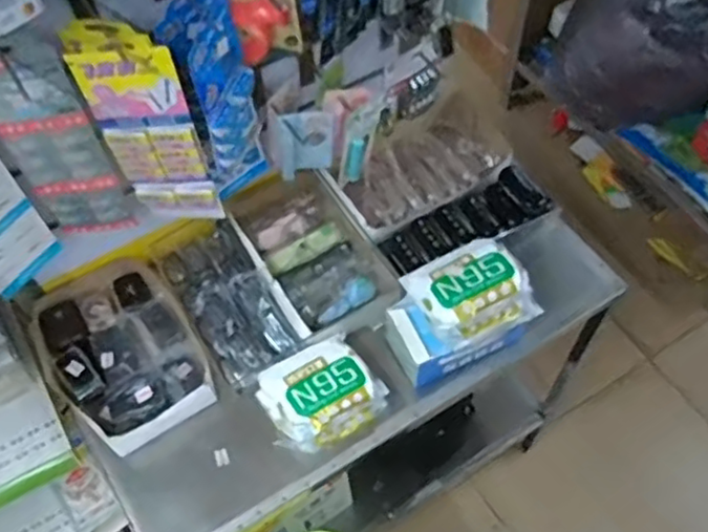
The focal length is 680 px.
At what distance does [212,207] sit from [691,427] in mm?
1419

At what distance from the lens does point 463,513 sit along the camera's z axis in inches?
64.84

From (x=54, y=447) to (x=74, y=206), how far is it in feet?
1.13

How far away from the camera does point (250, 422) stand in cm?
94.1

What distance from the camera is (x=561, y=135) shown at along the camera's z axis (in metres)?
2.38

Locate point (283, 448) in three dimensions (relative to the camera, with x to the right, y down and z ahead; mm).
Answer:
(-98, 257, 922)

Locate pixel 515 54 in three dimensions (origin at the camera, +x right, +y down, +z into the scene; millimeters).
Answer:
(521, -665, 2285)

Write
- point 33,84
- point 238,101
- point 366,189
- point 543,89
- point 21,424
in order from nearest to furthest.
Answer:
1. point 33,84
2. point 238,101
3. point 21,424
4. point 366,189
5. point 543,89

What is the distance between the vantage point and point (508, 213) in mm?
1068

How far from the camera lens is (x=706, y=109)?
6.409ft

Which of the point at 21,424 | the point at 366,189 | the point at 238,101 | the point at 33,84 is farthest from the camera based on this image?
the point at 366,189

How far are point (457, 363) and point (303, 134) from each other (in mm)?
383

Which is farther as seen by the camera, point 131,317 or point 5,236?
point 131,317

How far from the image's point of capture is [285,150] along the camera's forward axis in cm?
100.2

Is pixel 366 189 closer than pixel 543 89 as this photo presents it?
Yes

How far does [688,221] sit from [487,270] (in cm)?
133.5

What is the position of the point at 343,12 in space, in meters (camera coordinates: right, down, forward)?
(-0.011, -0.282, 0.815)

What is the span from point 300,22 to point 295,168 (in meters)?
0.21

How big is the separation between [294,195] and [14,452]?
58.2 cm

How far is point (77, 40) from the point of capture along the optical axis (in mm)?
733

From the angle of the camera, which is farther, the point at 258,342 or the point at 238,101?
the point at 258,342

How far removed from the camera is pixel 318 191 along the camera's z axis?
3.822ft

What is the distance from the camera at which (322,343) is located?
37.97 inches
